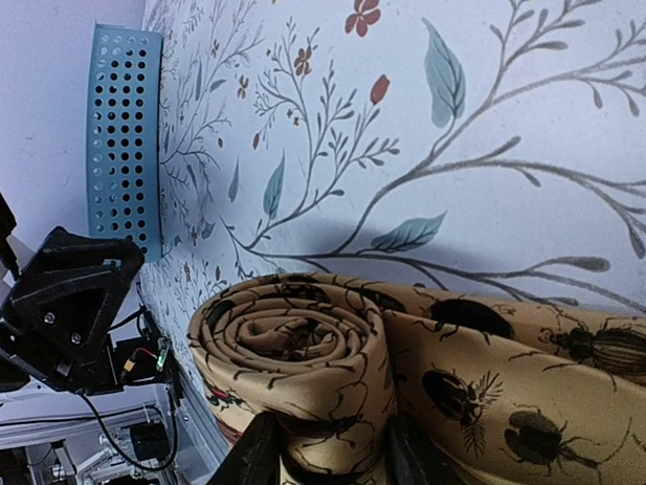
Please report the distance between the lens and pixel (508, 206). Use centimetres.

Pixel (508, 206) sits about 7.4 centimetres away.

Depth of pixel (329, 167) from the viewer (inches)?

The camera is 4.9 inches from pixel (329, 167).

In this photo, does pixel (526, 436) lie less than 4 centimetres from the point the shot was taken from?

No

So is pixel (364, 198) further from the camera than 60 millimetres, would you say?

Yes

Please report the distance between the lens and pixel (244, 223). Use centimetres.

Approximately 18.7 centimetres.

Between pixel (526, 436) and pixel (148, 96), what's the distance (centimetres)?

I get 41.8 centimetres.

